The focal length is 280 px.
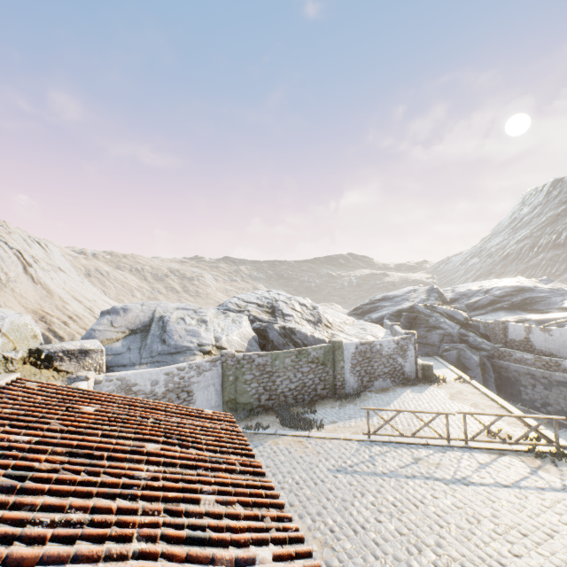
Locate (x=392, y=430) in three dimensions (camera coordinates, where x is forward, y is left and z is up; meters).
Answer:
(12.05, -4.61, -6.23)

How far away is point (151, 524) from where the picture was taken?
9.08ft

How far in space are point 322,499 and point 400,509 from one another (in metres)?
2.06

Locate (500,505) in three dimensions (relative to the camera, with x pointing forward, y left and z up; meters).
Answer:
(7.62, -5.85, -5.97)

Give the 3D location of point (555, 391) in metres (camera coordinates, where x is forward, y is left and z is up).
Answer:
(19.11, -18.36, -7.26)

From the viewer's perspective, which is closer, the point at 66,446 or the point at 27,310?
the point at 66,446

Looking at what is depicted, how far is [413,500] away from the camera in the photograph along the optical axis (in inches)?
311

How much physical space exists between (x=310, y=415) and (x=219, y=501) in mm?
11341

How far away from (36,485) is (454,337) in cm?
2856

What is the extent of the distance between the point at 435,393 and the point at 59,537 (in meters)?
17.9

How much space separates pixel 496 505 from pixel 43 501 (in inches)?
401

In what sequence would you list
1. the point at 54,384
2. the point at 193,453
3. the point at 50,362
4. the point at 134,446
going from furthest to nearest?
the point at 50,362 → the point at 54,384 → the point at 193,453 → the point at 134,446

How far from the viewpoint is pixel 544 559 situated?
19.9 ft

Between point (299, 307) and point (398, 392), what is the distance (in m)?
12.0

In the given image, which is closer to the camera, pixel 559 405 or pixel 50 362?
pixel 50 362

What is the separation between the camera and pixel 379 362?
1753 centimetres

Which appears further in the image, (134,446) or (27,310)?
(27,310)

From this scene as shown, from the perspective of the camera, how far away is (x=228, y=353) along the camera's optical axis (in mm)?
13992

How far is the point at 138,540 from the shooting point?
2.54 m

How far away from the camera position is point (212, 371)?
13.6m

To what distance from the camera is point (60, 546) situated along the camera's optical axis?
2.29 meters

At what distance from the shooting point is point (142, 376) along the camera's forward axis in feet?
38.8

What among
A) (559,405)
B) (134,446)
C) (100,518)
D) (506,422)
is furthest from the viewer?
(559,405)
